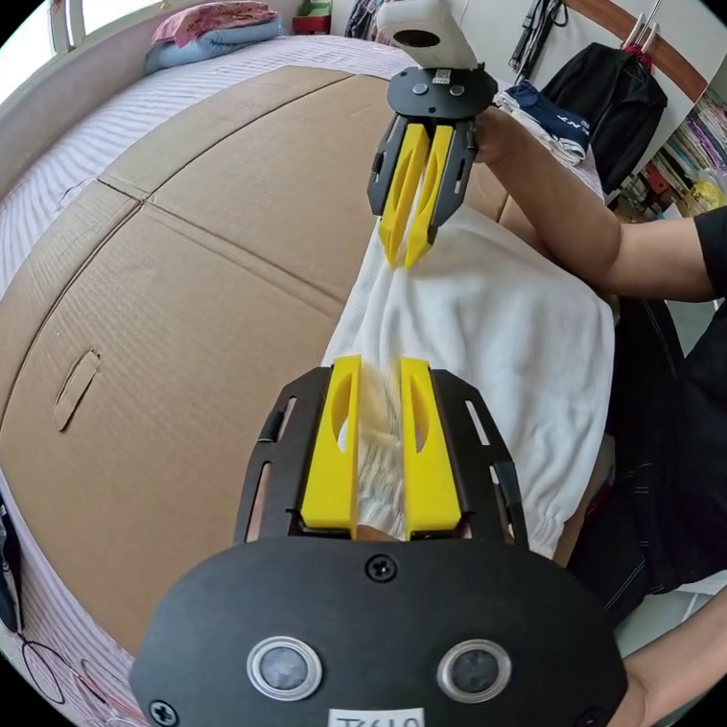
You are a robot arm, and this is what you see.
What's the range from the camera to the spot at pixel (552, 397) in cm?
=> Along the camera's viewing axis, the spot at pixel (552, 397) is 28.3 cm out.
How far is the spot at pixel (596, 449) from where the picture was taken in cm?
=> In camera coordinates, the spot at pixel (596, 449) has a depth of 26.2 cm.
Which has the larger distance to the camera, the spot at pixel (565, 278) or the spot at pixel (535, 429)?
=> Given the spot at pixel (565, 278) and the spot at pixel (535, 429), the farther one from the lens is the spot at pixel (565, 278).
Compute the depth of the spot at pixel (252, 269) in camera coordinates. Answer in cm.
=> The camera's distance to the spot at pixel (252, 269) comes out to 34.3 cm.
